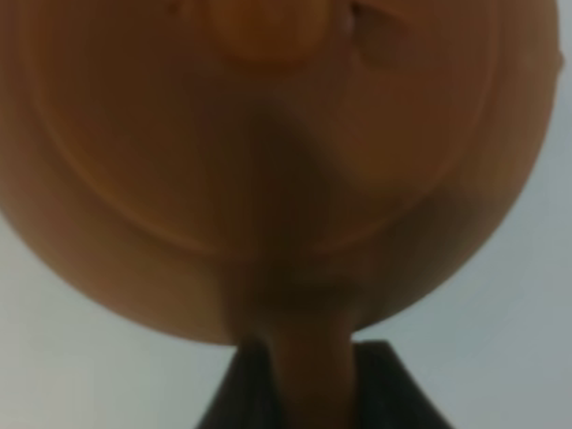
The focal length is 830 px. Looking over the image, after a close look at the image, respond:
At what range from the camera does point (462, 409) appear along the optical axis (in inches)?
11.59

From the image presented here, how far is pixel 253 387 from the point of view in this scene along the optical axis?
102 mm

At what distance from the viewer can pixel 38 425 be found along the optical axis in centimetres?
27.8

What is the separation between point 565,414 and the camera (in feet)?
0.995

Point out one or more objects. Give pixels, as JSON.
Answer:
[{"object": "brown teapot", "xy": [253, 88]}]

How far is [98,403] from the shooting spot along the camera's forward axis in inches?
10.86

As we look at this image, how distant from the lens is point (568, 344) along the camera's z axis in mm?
287

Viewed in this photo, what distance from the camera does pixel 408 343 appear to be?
0.904 feet

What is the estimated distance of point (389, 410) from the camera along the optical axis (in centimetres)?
9.6
